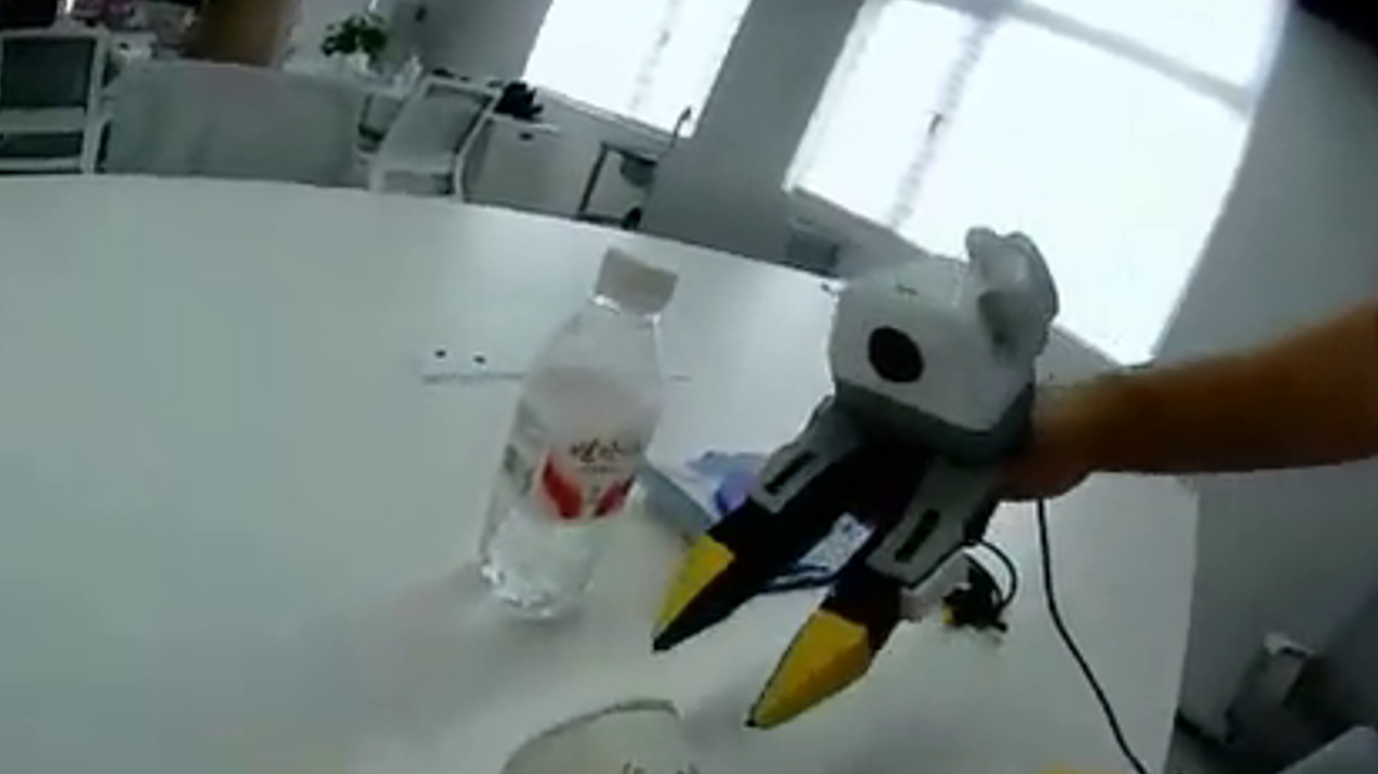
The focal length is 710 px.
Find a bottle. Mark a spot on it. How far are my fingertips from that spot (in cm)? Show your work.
Where the fingertips would meet: pixel (681, 753), depth ≈ 12.4 cm
Bottle: pixel (595, 387), depth ≈ 27.9 cm
Forward = object depth - fingertip depth = 27.9 - 12.4 = 15.5 cm
Right of the fingertips ≈ -3.8 cm
Down from the fingertips ≈ -8.8 cm
Distance = √(forward² + right² + down²) = √(15.5² + (-3.8)² + (-8.8)²) = 18.2 cm
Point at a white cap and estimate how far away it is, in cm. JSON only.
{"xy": [642, 286], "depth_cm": 26.9}
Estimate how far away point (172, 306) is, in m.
0.433
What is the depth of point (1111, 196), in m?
2.112
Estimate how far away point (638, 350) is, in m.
0.282
